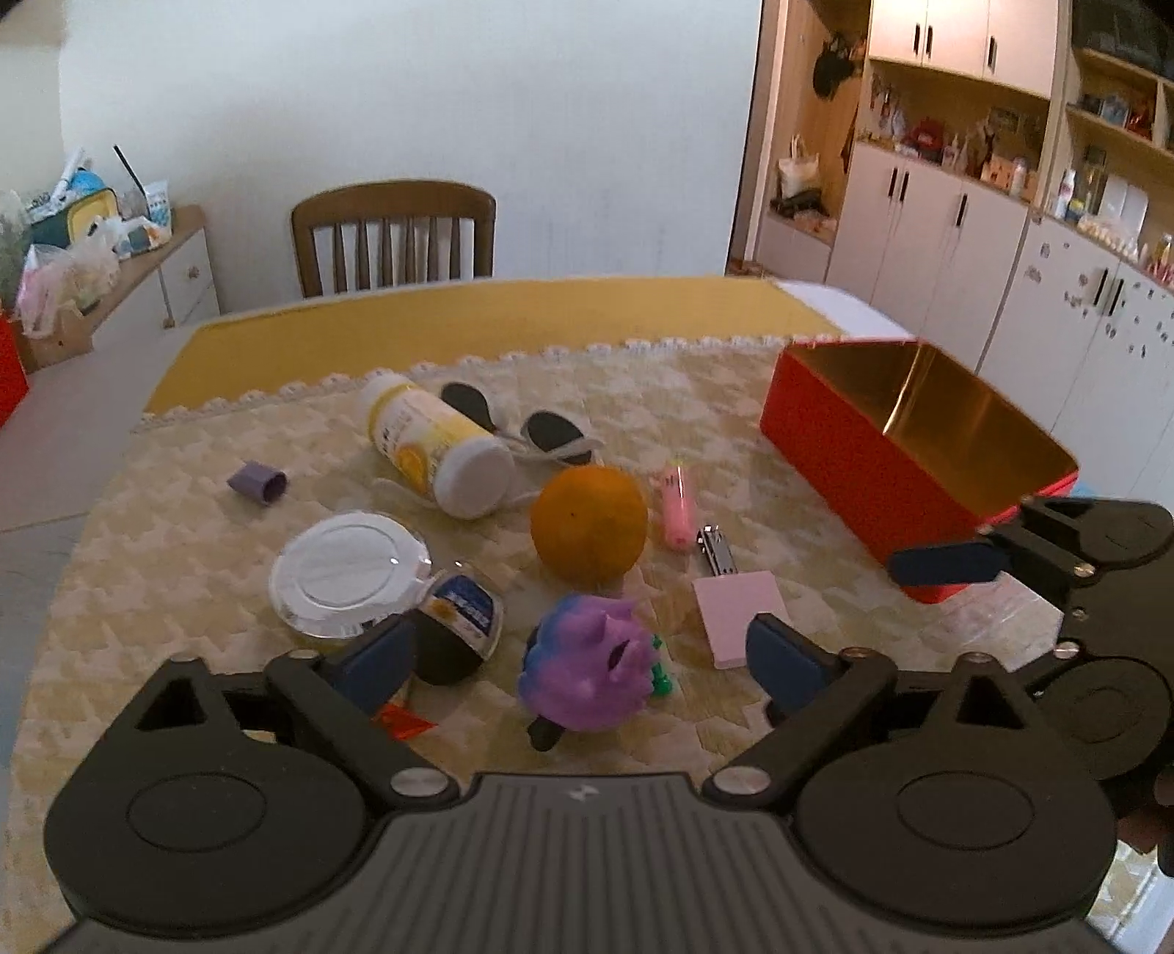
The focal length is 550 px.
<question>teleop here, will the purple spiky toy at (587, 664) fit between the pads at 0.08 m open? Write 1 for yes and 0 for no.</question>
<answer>1</answer>
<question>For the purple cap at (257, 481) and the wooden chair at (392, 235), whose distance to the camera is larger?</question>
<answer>The wooden chair.</answer>
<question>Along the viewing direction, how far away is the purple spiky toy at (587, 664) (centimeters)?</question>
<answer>17.2 cm.</answer>
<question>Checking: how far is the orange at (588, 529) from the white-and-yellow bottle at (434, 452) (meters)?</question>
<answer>0.087 m.</answer>
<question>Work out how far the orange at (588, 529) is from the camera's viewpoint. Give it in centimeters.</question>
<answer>22.5 cm.</answer>
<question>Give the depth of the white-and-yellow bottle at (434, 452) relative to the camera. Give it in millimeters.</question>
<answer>256 mm.</answer>
